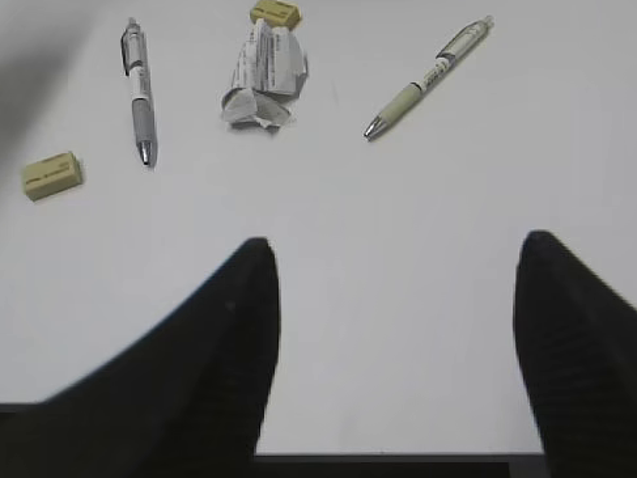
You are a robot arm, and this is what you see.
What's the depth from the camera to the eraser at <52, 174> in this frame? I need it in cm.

40.8

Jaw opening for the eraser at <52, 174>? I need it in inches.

0.9

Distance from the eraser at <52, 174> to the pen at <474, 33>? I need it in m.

0.301

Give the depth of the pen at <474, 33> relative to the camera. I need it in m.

0.480

